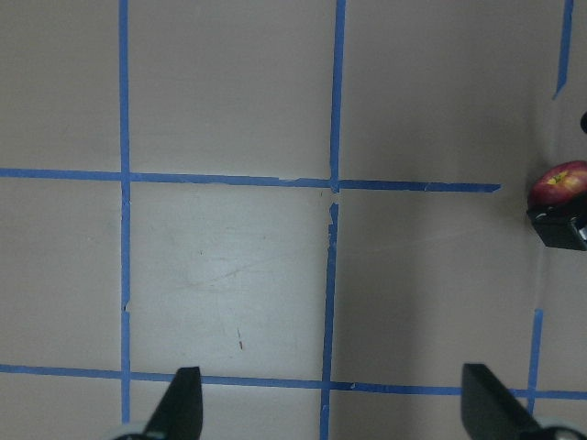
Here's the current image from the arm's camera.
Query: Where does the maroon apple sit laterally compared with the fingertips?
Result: 250 millimetres right
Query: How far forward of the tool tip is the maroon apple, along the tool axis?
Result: 270 millimetres
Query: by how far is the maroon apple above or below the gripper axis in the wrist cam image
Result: 68 millimetres up
